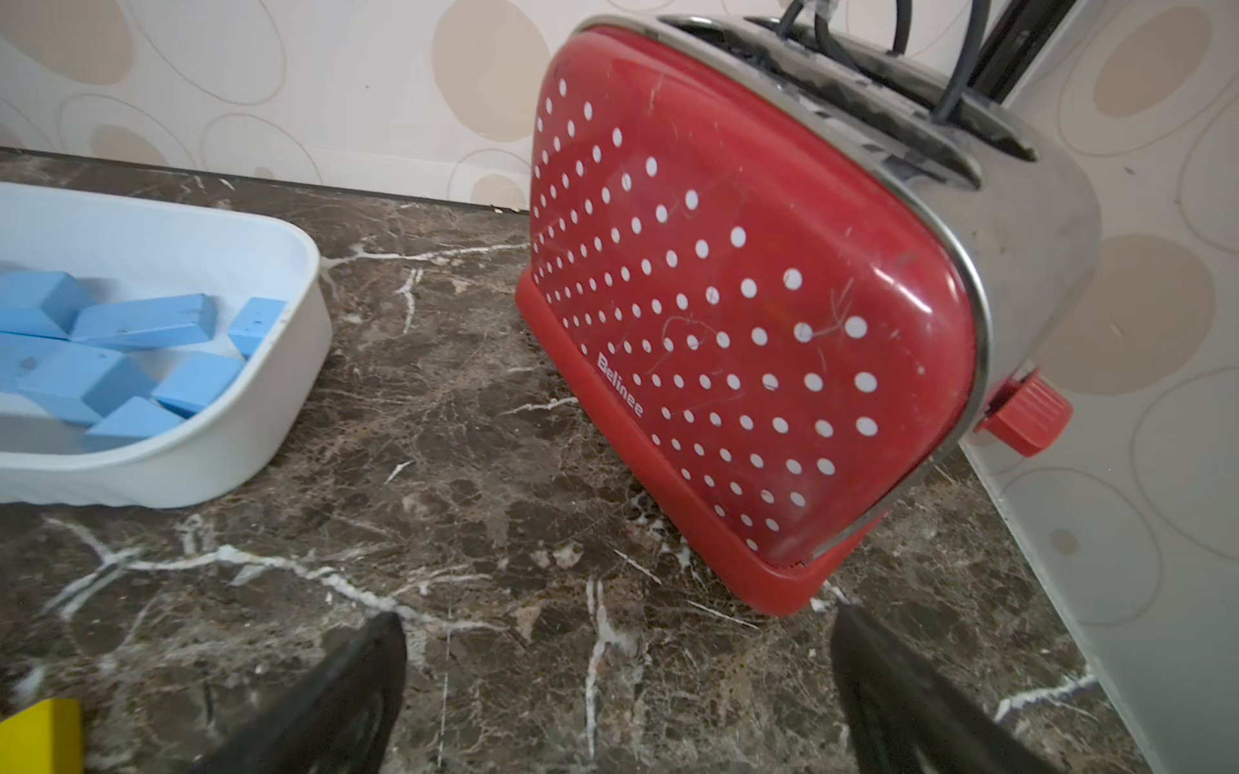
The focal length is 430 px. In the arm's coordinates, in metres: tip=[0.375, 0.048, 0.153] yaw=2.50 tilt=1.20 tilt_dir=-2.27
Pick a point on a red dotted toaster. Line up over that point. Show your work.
Red dotted toaster: at (737, 336)
Where the gripper would land: (573, 717)
Offset right in the picture ≈ 0.045 m
Offset up in the picture ≈ 0.099 m
Picture right, in the arm's axes = (cos(yaw), sin(yaw)) = (cos(2.50), sin(2.50)) = (-0.801, 0.598)
Picture up, in the arm's axes = (-sin(yaw), cos(yaw)) = (-0.598, -0.801)
Move = offset right · picture right + offset up · picture up = 0.045 · (-0.801, 0.598) + 0.099 · (-0.598, -0.801) = (-0.095, -0.052) m
Target = tip + move = (0.375, 0.048) + (-0.095, -0.052) = (0.280, -0.004) m
Length of the move = √((-0.095)² + (-0.052)²) = 0.108 m
Lined up before the move (within 0.02 m)? 0.108 ≥ 0.02, so no
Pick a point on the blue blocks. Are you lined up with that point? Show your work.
Blue blocks: at (135, 322)
Where the gripper would land: (573, 717)
Offset right in the picture ≈ -0.283 m
Offset up in the picture ≈ 0.175 m
Picture right, in the arm's axes = (cos(yaw), sin(yaw)) = (cos(2.50), sin(2.50)) = (-0.801, 0.598)
Picture up, in the arm's axes = (-sin(yaw), cos(yaw)) = (-0.598, -0.801)
Move = offset right · picture right + offset up · picture up = -0.283 · (-0.801, 0.598) + 0.175 · (-0.598, -0.801) = (0.122, -0.309) m
Target = tip + move = (0.375, 0.048) + (0.122, -0.309) = (0.497, -0.261) m
Length of the move = √(0.122² + (-0.309)²) = 0.332 m
Lined up (within 0.02 m)? 0.332 ≥ 0.02, so no
